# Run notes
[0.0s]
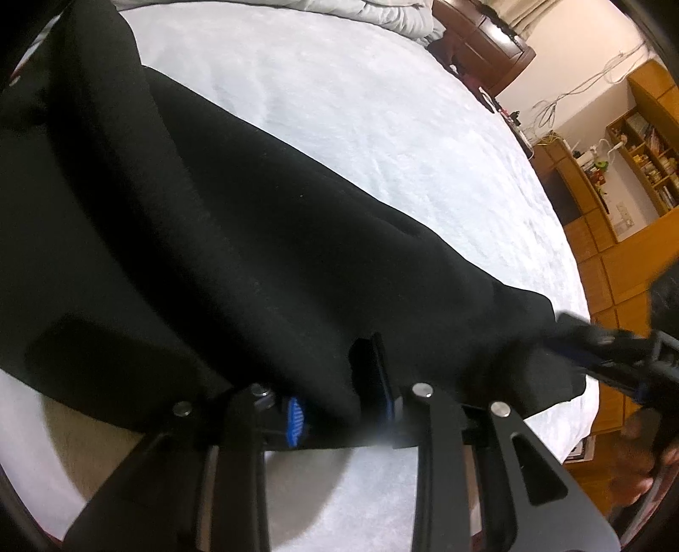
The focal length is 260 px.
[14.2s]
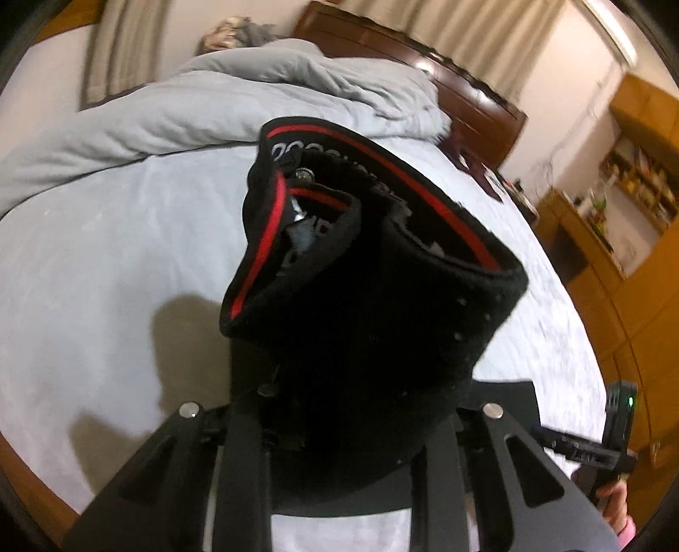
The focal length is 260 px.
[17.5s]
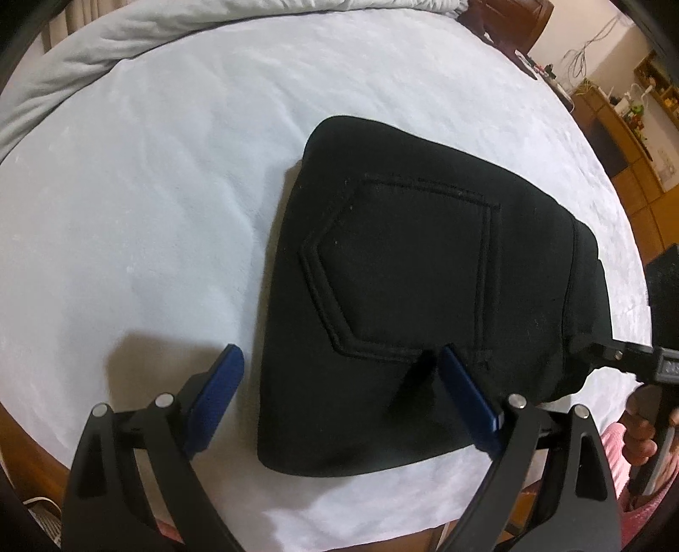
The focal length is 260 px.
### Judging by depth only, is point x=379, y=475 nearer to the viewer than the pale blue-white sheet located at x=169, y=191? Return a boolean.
true

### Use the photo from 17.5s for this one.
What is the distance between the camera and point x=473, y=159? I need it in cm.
14.3

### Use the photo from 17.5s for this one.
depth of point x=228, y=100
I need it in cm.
19.0

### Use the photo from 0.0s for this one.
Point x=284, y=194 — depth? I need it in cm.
14.3

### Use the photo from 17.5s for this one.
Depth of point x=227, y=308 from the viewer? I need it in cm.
13.7

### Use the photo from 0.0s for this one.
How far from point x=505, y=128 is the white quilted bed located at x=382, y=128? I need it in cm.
103.0

